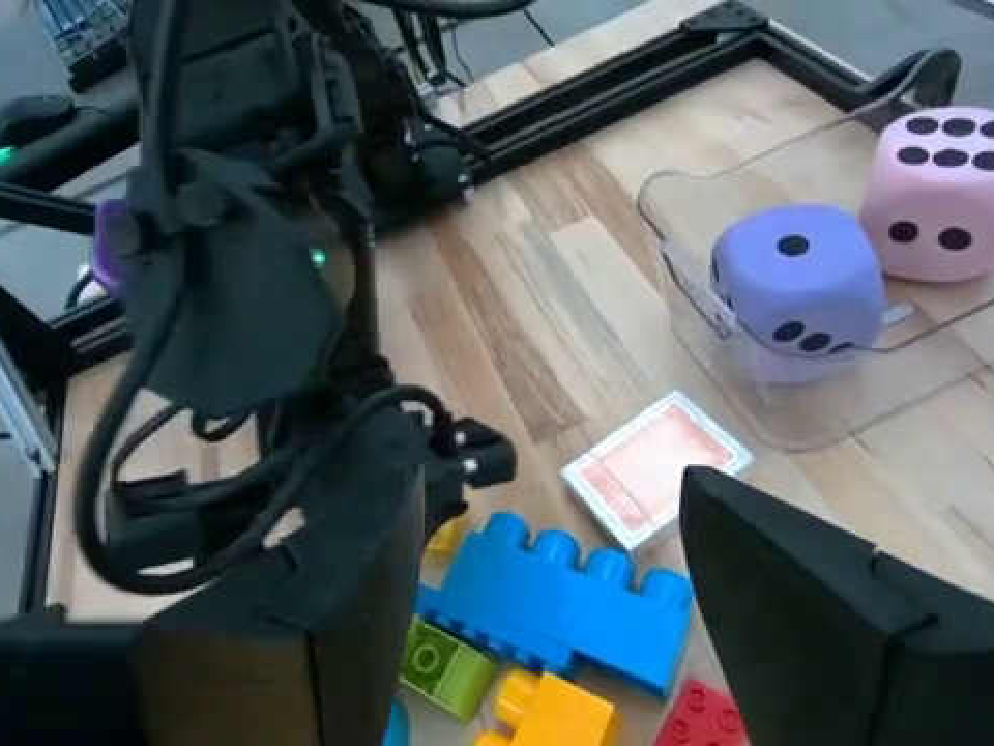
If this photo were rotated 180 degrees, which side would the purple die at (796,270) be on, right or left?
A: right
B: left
B
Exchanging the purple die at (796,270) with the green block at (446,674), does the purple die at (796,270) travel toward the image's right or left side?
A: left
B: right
A
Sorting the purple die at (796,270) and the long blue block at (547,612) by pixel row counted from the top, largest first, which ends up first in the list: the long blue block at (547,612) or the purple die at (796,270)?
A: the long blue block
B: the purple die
A
